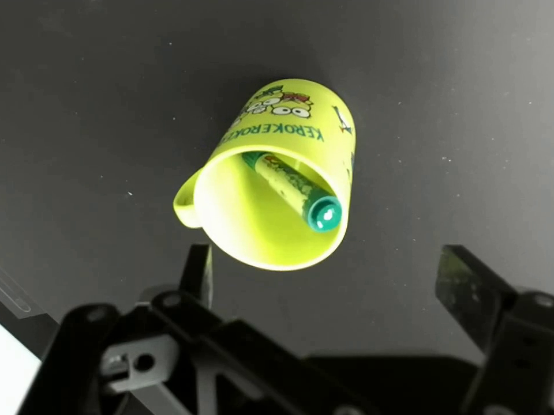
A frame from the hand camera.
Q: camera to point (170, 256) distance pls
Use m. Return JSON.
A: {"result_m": 0.42}
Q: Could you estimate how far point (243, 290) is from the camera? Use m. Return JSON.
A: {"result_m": 0.43}
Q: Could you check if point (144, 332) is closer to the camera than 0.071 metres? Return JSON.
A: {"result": false}
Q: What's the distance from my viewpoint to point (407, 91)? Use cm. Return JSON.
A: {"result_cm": 28}
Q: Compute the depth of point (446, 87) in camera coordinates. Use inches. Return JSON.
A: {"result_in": 11}
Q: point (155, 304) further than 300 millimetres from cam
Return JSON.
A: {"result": false}
